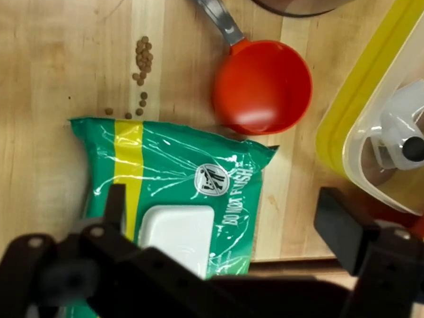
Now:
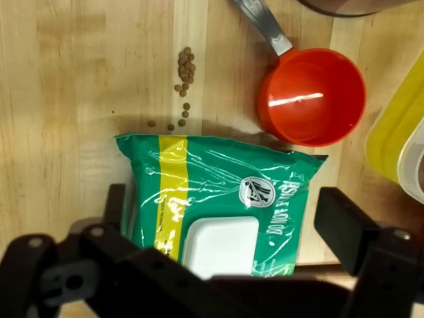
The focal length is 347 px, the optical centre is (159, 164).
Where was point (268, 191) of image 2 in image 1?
[222, 178]
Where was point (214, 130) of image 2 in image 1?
[171, 119]
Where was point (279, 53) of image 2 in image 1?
[232, 43]
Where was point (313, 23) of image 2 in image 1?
[264, 21]
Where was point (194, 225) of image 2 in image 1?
[148, 214]
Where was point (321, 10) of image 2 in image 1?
[271, 8]
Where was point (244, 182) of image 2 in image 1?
[199, 170]
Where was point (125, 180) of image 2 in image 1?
[80, 168]
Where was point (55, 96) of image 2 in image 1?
[8, 79]
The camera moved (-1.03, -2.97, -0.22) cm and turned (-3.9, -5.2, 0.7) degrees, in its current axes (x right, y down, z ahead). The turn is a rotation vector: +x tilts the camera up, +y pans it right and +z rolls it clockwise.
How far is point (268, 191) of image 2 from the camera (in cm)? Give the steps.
In image 1: (222, 178)
Lens distortion: small
Without the rotation = (222, 178) rotated by (3.9, 5.2, -0.7) degrees = (255, 153)
Disparity in y = 153 - 191 = -38 px
Pixels from centre = 153 - 164 = -11 px
Depth = (focal length · move down - pixels from centre · move ahead) / disparity = (347 · (-2.97) - (-11) · (-0.22)) / (-38) = (-1030.59 - 2.42) / (-38) = -1033.01 / (-38) = 27.2 cm
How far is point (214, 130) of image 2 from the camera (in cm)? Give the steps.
In image 1: (171, 119)
Lens distortion: small
Without the rotation = (171, 119) rotated by (3.9, 5.2, -0.7) degrees = (202, 94)
Disparity in y = 94 - 130 = -36 px
Pixels from centre = 94 - 164 = -70 px
Depth = (focal length · move down - pixels from centre · move ahead) / disparity = (347 · (-2.97) - (-70) · (-0.22)) / (-36) = (-1030.59 - 15.4) / (-36) = -1045.99 / (-36) = 29.1 cm
